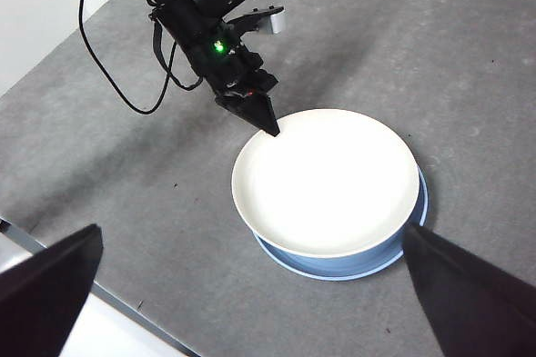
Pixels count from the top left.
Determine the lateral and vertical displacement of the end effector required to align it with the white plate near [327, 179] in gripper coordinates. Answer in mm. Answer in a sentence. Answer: Move the gripper 87 millimeters to the right and 147 millimeters down.
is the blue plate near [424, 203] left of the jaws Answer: Nope.
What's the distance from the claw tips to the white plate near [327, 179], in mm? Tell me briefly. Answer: 366 millimeters, roughly.
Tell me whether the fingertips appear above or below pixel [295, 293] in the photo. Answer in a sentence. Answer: The fingertips appear above pixel [295, 293] in the photo.
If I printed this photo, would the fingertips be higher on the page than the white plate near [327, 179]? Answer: Nope.
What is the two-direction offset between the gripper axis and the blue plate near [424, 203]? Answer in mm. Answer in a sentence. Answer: The alignment correction needed for the blue plate near [424, 203] in the gripper's own frame is 186 millimeters to the right and 155 millimeters down.
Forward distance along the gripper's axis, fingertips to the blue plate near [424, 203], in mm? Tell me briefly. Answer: Estimated 285 millimeters.
